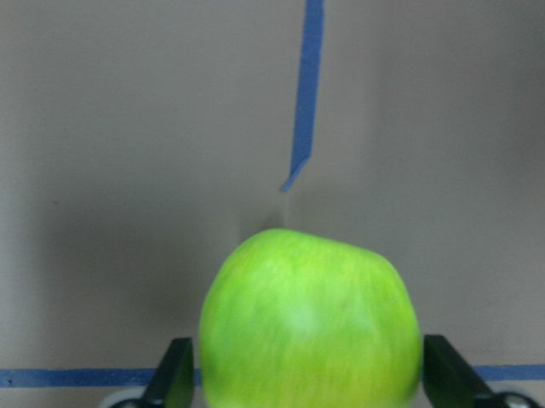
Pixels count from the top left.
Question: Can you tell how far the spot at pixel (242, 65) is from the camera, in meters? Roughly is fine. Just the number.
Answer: 0.19

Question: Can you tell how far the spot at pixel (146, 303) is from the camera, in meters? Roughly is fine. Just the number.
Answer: 0.20

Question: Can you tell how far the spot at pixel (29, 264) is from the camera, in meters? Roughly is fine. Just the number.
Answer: 0.19

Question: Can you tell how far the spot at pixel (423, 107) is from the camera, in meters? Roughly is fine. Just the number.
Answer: 0.20

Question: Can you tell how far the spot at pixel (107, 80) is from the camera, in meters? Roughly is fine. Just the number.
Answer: 0.18

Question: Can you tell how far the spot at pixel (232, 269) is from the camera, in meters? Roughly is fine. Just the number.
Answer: 0.16

